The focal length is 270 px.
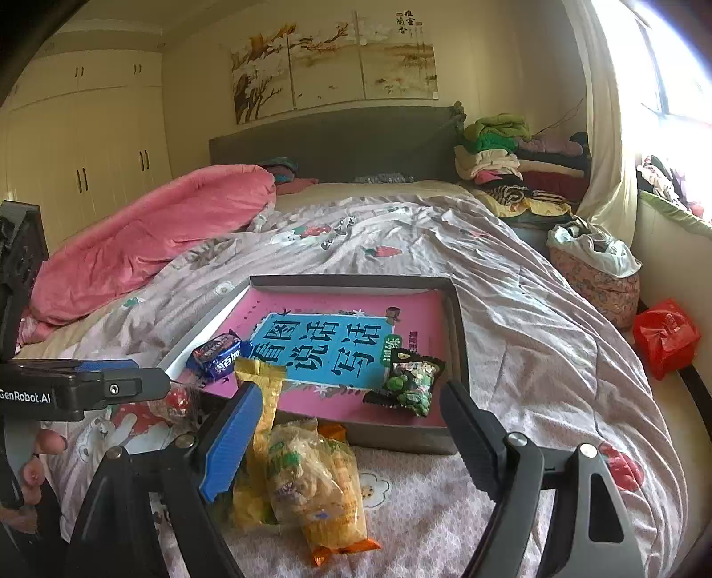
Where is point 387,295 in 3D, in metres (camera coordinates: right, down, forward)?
(0.046, -0.021, 0.365)

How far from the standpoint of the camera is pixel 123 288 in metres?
0.520

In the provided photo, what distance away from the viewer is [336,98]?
1733mm

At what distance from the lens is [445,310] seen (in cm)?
31.3

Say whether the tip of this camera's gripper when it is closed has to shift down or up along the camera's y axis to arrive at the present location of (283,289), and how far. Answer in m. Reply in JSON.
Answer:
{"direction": "up", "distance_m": 0.069}

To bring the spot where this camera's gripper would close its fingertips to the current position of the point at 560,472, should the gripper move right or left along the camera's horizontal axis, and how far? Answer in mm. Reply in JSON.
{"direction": "right", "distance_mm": 61}

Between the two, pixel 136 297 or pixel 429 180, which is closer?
pixel 136 297

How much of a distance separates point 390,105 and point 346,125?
0.410m

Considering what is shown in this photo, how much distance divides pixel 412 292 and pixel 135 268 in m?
0.687

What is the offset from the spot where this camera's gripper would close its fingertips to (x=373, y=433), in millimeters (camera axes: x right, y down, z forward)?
(13, 48, 47)

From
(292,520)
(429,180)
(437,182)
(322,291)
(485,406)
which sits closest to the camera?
(292,520)

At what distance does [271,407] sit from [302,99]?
8.113 ft

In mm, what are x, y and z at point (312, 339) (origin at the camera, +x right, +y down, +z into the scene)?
(-46, 32, 303)

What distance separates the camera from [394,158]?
178.8 cm

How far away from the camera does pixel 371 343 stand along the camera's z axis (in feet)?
0.945

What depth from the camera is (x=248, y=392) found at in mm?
101

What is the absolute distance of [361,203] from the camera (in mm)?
901

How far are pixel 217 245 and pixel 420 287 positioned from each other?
0.503m

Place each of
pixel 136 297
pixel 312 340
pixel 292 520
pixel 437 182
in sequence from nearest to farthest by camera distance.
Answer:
pixel 292 520 < pixel 312 340 < pixel 136 297 < pixel 437 182

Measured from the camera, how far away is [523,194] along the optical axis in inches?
47.69

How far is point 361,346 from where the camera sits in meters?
0.286

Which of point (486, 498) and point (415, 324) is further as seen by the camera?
point (415, 324)

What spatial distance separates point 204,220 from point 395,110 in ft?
5.646

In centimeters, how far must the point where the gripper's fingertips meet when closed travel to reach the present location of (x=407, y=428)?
6.4

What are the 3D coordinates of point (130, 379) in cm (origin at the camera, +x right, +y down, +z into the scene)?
(-11.9, 3.7, 10.7)

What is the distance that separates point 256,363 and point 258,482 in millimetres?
85

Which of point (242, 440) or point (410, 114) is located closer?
point (242, 440)
